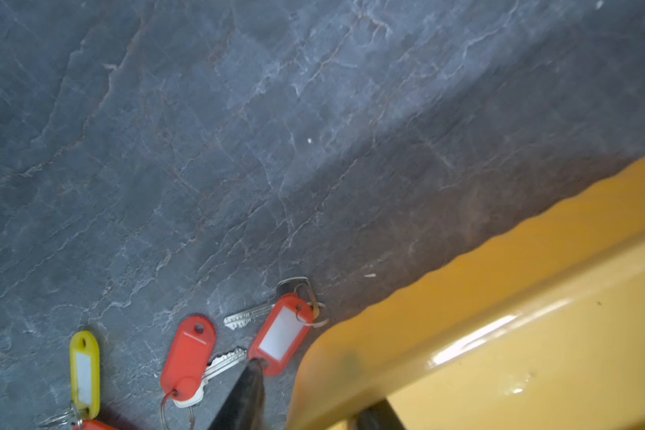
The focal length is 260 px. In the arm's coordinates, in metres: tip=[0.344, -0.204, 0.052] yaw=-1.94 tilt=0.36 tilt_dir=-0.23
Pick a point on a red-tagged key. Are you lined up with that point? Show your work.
Red-tagged key: pixel (282, 335)
Going straight down, the gripper lands at: (308, 314)
Error right in the image ≈ -0.015 m
Error up in the image ≈ -0.011 m
Image right, in the arm's axes = (cos(yaw), sin(yaw)) = (cos(-1.94), sin(-1.94)) = (-0.361, -0.933)
Image up, in the arm's axes = (-sin(yaw), cos(yaw)) = (0.933, -0.361)
Move = error right · image right + error up · image up = -0.015 · (-0.361, -0.933) + (-0.011) · (0.933, -0.361) = (-0.005, 0.018) m
New position = tip + move = (0.344, -0.204) + (-0.005, 0.018) = (0.339, -0.186) m
Distance to move = √((-0.005)² + 0.018²) = 0.019 m
Lined up (within 0.02 m)? 0.019 < 0.02, so yes
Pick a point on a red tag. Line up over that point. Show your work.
Red tag: pixel (192, 346)
Going straight down, the gripper lands at: (308, 314)
Error right in the image ≈ -0.066 m
Error up in the image ≈ -0.019 m
Image right, in the arm's axes = (cos(yaw), sin(yaw)) = (cos(-1.94), sin(-1.94)) = (-0.361, -0.933)
Image up, in the arm's axes = (-sin(yaw), cos(yaw)) = (0.933, -0.361)
Move = error right · image right + error up · image up = -0.066 · (-0.361, -0.933) + (-0.019) · (0.933, -0.361) = (0.006, 0.068) m
New position = tip + move = (0.344, -0.204) + (0.006, 0.068) = (0.350, -0.136) m
Distance to move = √(0.006² + 0.068²) = 0.068 m
Lined up before the move (within 0.02 m)? 0.068 ≥ 0.02, so no
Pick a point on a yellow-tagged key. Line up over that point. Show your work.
Yellow-tagged key: pixel (84, 346)
Going straight down, the gripper lands at: (308, 314)
Error right in the image ≈ -0.132 m
Error up in the image ≈ -0.023 m
Image right, in the arm's axes = (cos(yaw), sin(yaw)) = (cos(-1.94), sin(-1.94)) = (-0.361, -0.933)
Image up, in the arm's axes = (-sin(yaw), cos(yaw)) = (0.933, -0.361)
Move = error right · image right + error up · image up = -0.132 · (-0.361, -0.933) + (-0.023) · (0.933, -0.361) = (0.026, 0.131) m
New position = tip + move = (0.344, -0.204) + (0.026, 0.131) = (0.370, -0.073) m
Distance to move = √(0.026² + 0.131²) = 0.134 m
Lined up before the move (within 0.02 m)? 0.134 ≥ 0.02, so no
